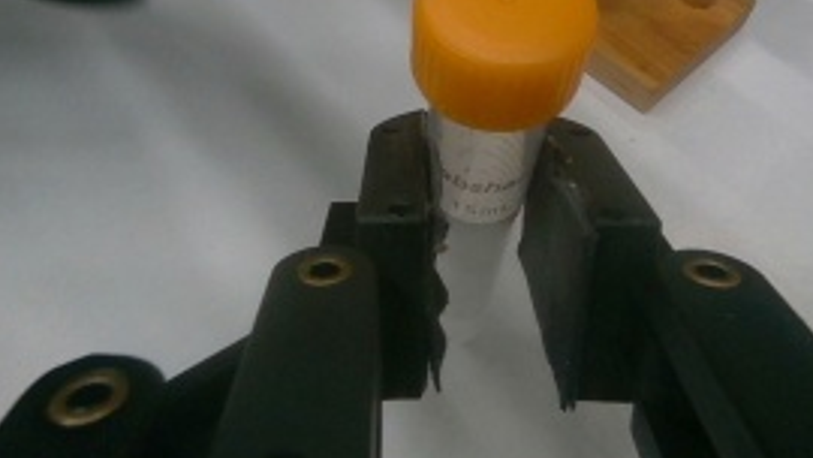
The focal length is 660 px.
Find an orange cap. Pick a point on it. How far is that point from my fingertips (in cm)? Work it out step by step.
Where the fingertips would meet: at (466, 172), depth ≈ 11.2 cm
Orange cap: at (507, 4), depth ≈ 5.8 cm
Ahead = object depth - fingertip depth = 5.8 - 11.2 = -5.4 cm
Right of the fingertips ≈ -0.1 cm
Down from the fingertips ≈ -1.8 cm
Total distance = √(ahead² + right² + down²) = √((-5.4)² + (-0.1)² + (-1.8)²) = 5.7 cm
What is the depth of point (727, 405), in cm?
5.1
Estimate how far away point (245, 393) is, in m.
0.052
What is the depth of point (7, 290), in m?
0.202
